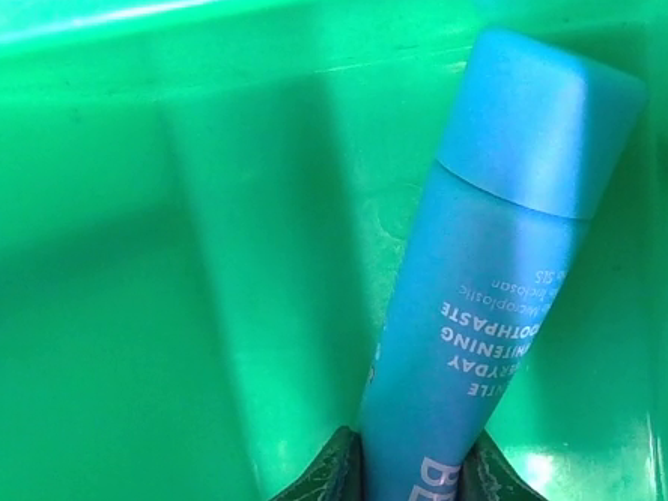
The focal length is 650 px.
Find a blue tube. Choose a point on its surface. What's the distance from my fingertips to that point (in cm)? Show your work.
Where the fingertips would meet: pixel (414, 439), depth ≈ 14.9 cm
Blue tube: pixel (471, 285), depth ≈ 10.3 cm
Ahead = object depth − fingertip depth = 10.3 − 14.9 = -4.6 cm
Right of the fingertips ≈ 1.0 cm
Down from the fingertips ≈ -3.1 cm
Straight-line distance = √(ahead² + right² + down²) = √((-4.6)² + 1.0² + (-3.1)²) = 5.6 cm
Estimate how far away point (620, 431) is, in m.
0.142
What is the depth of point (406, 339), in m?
0.112
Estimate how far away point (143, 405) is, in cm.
13.3
